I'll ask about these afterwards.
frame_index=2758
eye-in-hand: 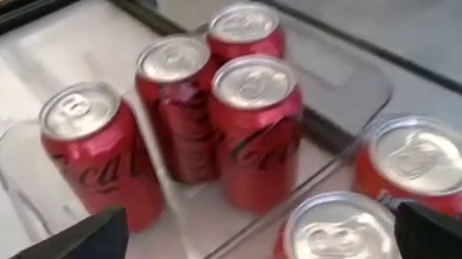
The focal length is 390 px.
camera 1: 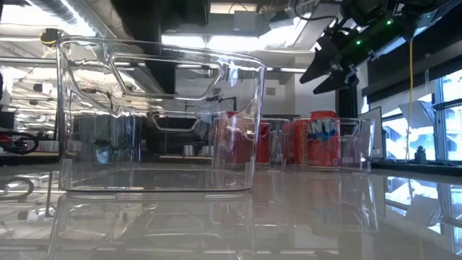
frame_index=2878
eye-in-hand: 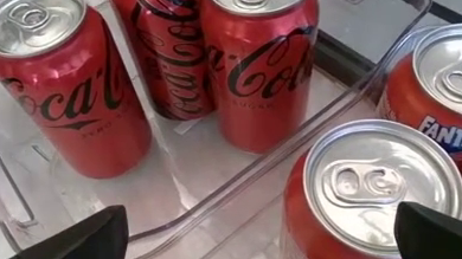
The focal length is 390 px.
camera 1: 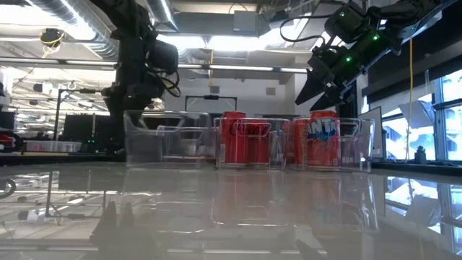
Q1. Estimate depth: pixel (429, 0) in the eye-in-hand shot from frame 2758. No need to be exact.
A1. I'd say 2212 mm.

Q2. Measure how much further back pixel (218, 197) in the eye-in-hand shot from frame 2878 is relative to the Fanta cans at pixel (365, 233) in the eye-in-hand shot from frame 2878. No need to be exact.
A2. The gap is 143 mm.

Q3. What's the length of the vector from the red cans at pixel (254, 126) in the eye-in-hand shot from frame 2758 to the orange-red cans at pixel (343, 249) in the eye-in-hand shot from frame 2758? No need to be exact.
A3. My estimate is 99 mm.

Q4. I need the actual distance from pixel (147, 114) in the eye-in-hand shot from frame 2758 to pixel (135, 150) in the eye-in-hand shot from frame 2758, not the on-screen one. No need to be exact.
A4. 40 mm

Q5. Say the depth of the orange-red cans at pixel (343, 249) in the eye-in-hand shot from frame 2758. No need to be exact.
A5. 177 mm, roughly.

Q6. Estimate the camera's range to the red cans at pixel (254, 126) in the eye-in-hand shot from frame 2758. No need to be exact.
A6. It's about 247 mm away.

